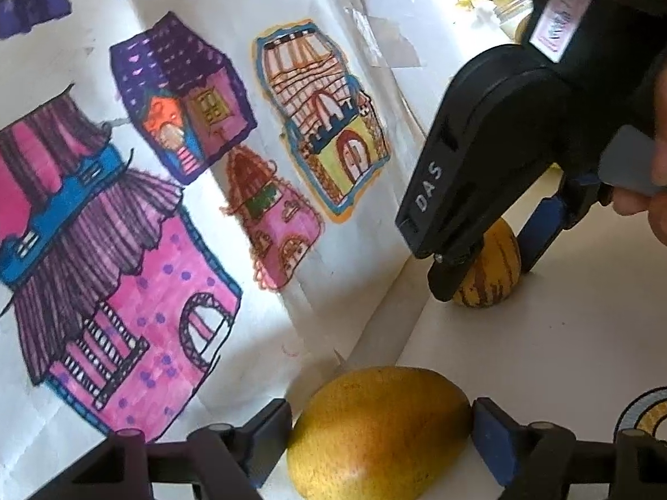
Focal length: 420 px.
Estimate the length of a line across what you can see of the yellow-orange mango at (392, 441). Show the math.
Physical size ≈ 6.0 cm
Opposite edges: (289, 441), (467, 441)
Size in pixels = 467 - 289 = 178 px
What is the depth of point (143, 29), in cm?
11.0
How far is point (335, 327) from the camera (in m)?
0.186
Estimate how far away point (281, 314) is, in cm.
16.1
